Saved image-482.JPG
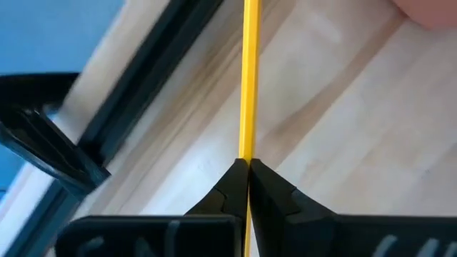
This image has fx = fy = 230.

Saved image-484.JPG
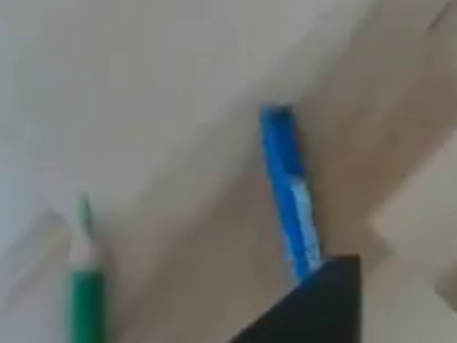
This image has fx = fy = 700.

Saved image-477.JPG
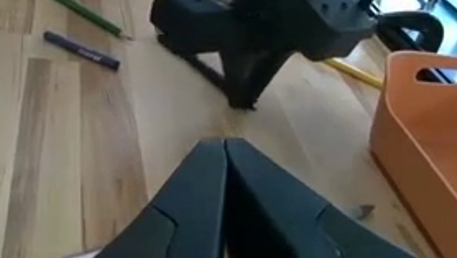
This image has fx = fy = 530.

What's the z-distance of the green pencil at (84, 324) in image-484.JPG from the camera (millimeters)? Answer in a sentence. The camera is separated from the green pencil at (84, 324) in image-484.JPG by 166 mm.
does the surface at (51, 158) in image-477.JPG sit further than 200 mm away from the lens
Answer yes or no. Yes.
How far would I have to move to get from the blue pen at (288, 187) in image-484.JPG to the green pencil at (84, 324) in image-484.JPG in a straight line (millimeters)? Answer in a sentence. The straight-line distance between the blue pen at (288, 187) in image-484.JPG and the green pencil at (84, 324) in image-484.JPG is 55 mm.
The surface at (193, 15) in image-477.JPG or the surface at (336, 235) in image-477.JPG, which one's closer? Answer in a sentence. In the comparison between the surface at (336, 235) in image-477.JPG and the surface at (193, 15) in image-477.JPG, the closer to the camera is the surface at (336, 235) in image-477.JPG.
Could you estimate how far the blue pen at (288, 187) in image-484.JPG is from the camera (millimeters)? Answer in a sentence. The blue pen at (288, 187) in image-484.JPG sits 162 mm from the camera.
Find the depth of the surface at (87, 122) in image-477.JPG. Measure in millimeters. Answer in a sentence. The z-distance from the camera to the surface at (87, 122) in image-477.JPG is 398 mm.
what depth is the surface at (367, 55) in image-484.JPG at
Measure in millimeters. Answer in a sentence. The camera sees the surface at (367, 55) in image-484.JPG at a depth of 162 mm.
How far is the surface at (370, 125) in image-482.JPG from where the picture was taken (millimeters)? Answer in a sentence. The range from the camera to the surface at (370, 125) in image-482.JPG is 155 mm.
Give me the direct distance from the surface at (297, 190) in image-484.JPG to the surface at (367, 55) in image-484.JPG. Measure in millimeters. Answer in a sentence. Taking depth into account, the surface at (297, 190) in image-484.JPG and the surface at (367, 55) in image-484.JPG are 36 mm apart.
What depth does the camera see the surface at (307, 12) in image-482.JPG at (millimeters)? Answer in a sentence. From the lens, the surface at (307, 12) in image-482.JPG is about 139 mm away.
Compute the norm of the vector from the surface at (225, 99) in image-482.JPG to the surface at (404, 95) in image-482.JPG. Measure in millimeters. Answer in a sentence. Measured point to point, the surface at (225, 99) in image-482.JPG and the surface at (404, 95) in image-482.JPG are 118 mm apart.
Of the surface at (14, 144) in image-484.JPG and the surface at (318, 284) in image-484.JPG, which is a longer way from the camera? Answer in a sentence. For the surface at (14, 144) in image-484.JPG versus the surface at (318, 284) in image-484.JPG, the deeper object is the surface at (14, 144) in image-484.JPG.
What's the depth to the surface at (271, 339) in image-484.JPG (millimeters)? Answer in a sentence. The range from the camera to the surface at (271, 339) in image-484.JPG is 75 mm.
